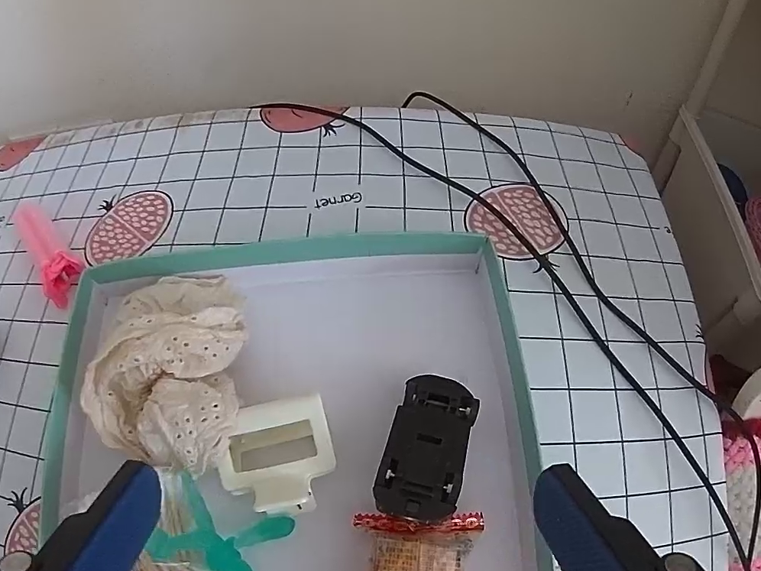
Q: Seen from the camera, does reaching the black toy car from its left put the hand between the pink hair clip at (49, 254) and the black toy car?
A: Yes
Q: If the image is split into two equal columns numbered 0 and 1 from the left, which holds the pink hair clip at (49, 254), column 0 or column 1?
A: Column 0
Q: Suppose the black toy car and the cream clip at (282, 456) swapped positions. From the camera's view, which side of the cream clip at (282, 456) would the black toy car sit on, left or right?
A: Left
